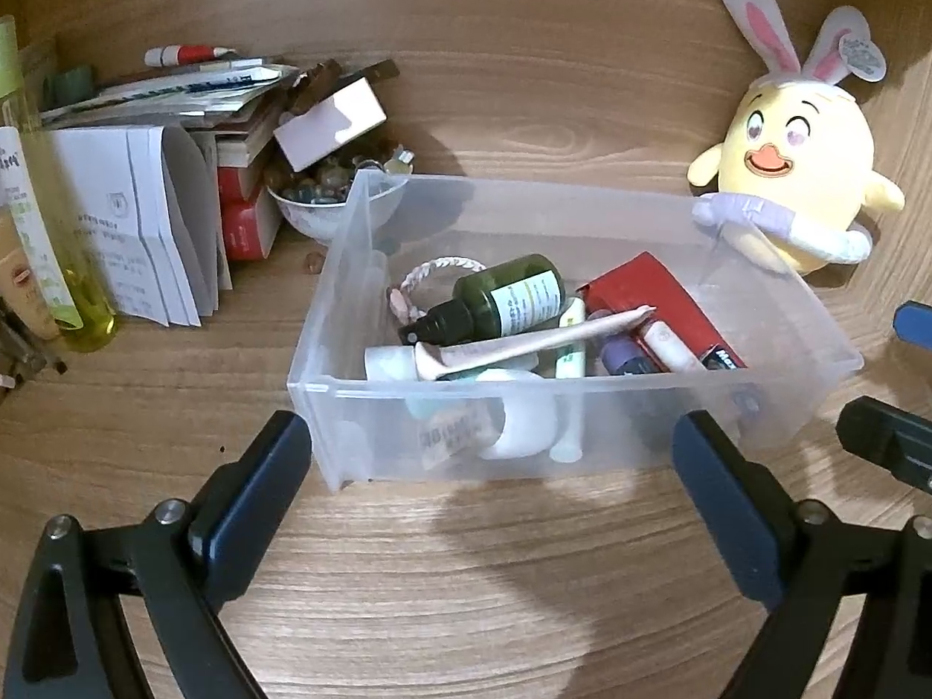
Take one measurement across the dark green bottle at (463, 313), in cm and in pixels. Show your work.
Real size ≈ 9.2 cm
Endpoints: (400, 336), (561, 280)
Size in the image = sqrt((561 - 400)^2 + (336 - 280)^2) = 170 px
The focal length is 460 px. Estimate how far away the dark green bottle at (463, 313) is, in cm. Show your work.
Distance = focal length * real size / size in the image = 460 * 9.2 / 170 = 24.9 cm
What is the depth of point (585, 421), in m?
0.165
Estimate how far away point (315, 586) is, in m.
0.145
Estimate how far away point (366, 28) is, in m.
0.300
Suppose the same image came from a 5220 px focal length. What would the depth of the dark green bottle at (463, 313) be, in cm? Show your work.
Distance = focal length * real size / size in the image = 5220 * 9.2 / 170 = 282.5 cm
